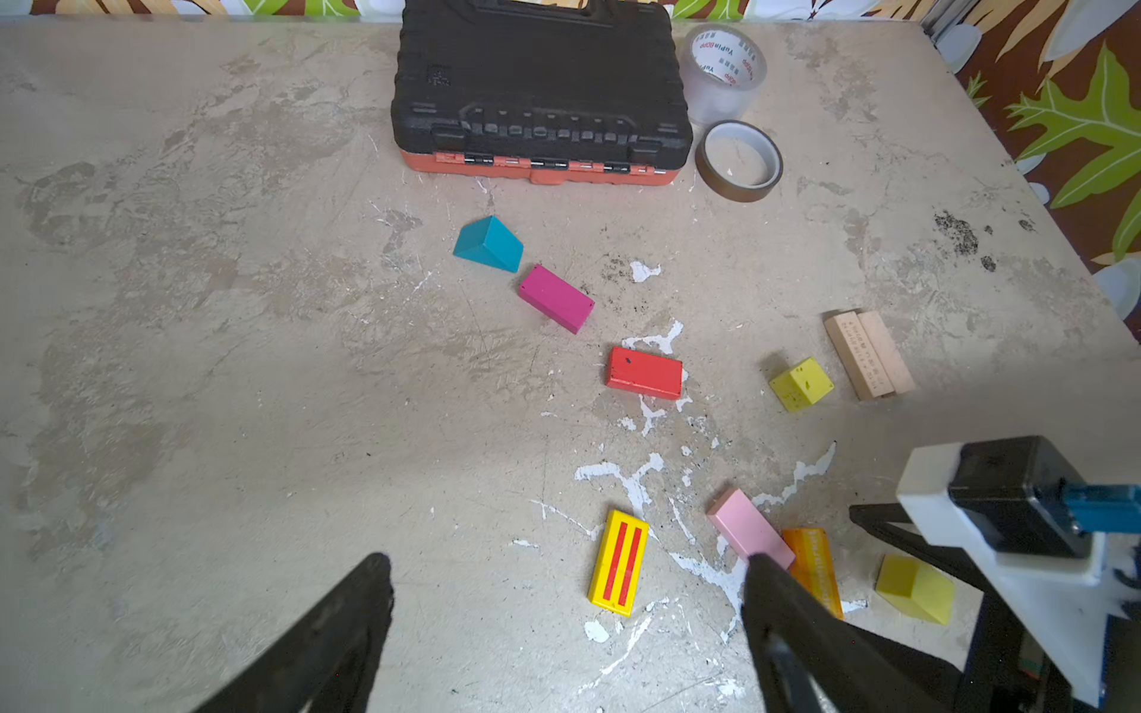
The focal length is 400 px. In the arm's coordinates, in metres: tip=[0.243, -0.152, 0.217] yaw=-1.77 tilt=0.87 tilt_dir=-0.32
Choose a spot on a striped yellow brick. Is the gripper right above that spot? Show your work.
Striped yellow brick: pixel (619, 562)
Where the gripper would land: (521, 551)
Error right in the picture ≈ 0.067 m
Error up in the picture ≈ -0.007 m
Picture right, in the arm's axes = (cos(yaw), sin(yaw)) = (cos(-1.77), sin(-1.77)) = (-0.198, -0.980)
Picture up, in the arm's axes = (-sin(yaw), cos(yaw)) = (0.980, -0.198)
Move = error right × picture right + error up × picture up = 0.067 × (-0.198, -0.980) + (-0.007) × (0.980, -0.198) = (-0.020, -0.064) m
Target = tip + move = (0.243, -0.152) + (-0.020, -0.064) = (0.223, -0.216) m
Length of the move = √((-0.020)² + (-0.064)²) = 0.067 m
Lined up (within 0.02 m)? 0.067 ≥ 0.02, so no
